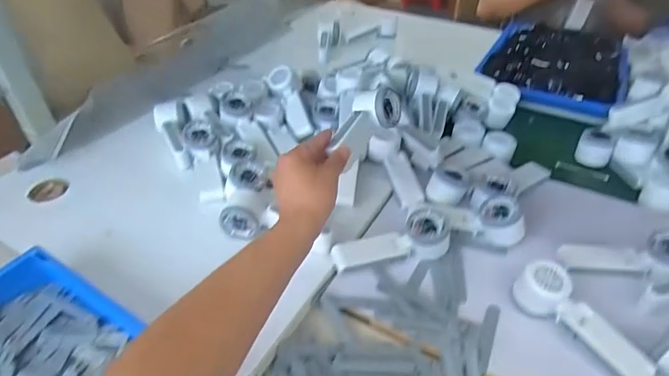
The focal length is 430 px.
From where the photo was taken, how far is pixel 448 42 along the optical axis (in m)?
1.169

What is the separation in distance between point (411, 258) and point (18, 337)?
0.485 metres

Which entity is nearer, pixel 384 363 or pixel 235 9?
pixel 384 363

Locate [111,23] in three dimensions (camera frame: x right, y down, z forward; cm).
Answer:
(-94.3, -69.4, 182.2)

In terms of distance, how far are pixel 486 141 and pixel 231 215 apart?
1.579 ft

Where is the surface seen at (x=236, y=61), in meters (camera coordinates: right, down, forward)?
(-0.247, -0.321, 1.092)

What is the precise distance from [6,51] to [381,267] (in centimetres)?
65.5

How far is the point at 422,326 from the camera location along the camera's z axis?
1.733 feet

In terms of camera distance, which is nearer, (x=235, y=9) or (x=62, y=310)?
(x=62, y=310)

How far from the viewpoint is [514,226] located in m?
0.605

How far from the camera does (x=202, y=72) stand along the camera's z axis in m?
0.995

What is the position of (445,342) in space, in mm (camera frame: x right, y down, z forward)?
(131, 184, 511)

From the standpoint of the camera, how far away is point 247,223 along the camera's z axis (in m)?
0.615

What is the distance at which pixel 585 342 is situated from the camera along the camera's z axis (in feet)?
1.627

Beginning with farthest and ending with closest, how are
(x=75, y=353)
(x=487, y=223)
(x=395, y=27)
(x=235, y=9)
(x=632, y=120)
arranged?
(x=395, y=27) > (x=235, y=9) > (x=632, y=120) > (x=487, y=223) > (x=75, y=353)

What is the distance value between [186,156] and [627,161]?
0.768 metres

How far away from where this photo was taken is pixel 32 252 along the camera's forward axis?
1.783ft

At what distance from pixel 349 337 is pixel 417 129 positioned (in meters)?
0.393

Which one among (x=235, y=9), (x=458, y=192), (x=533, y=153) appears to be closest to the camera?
(x=458, y=192)

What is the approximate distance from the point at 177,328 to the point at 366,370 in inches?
10.51

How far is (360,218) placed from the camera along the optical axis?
2.170 feet

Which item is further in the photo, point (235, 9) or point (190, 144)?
point (235, 9)

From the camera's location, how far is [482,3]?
4.207 feet
